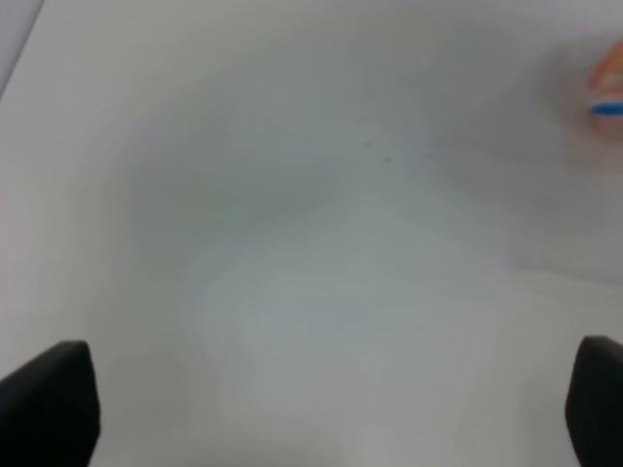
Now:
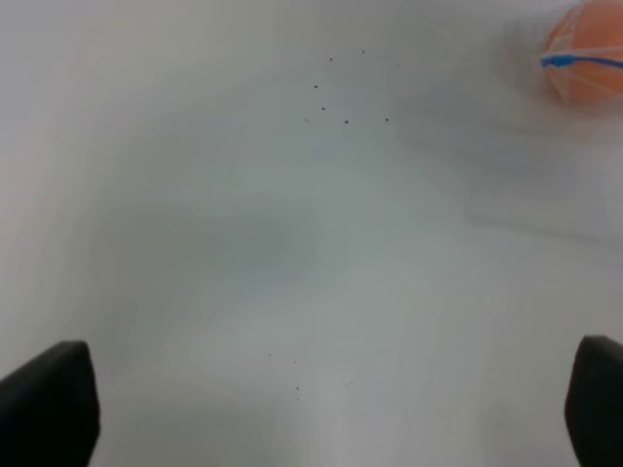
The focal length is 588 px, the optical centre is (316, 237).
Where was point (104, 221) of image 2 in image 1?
[151, 286]
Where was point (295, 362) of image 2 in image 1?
[340, 433]
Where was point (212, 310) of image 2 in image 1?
[257, 378]
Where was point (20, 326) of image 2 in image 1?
hidden
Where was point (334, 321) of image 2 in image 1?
[377, 389]
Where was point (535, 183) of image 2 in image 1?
[580, 237]
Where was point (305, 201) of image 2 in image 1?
[345, 261]
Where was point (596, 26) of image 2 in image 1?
out of view
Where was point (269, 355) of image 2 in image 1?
[314, 425]
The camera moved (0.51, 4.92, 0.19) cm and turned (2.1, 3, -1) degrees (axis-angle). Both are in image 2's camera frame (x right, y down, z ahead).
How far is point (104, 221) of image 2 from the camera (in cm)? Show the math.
In image 1: (151, 286)
Lens distortion: small
With the camera's turn undone = (151, 286) rotated by (-2.1, -3, 1) degrees = (116, 306)
Parallax in y = 306 − 221 = 85 px
Pixels from centre = 306 − 237 = 69 px
Depth = (focal length × move down − pixels from centre × move ahead) ÷ parallax = (588 × 4.92 − 69 × 0.19) ÷ 85 = (2892.96 − 13.11) ÷ 85 = 2879.85 ÷ 85 = 33.9 cm
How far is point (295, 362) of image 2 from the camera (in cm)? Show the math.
In image 1: (340, 433)
Lens distortion: small
With the camera's turn undone = (340, 433) rotated by (-2.1, -3, 1) degrees = (306, 457)
Parallax in y = 457 − 362 = 95 px
Pixels from centre = 457 − 237 = 220 px
Depth = (focal length × move down − pixels from centre × move ahead) ÷ parallax = (588 × 4.92 − 220 × 0.19) ÷ 95 = (2892.96 − 41.8) ÷ 95 = 2851.16 ÷ 95 = 30.0 cm
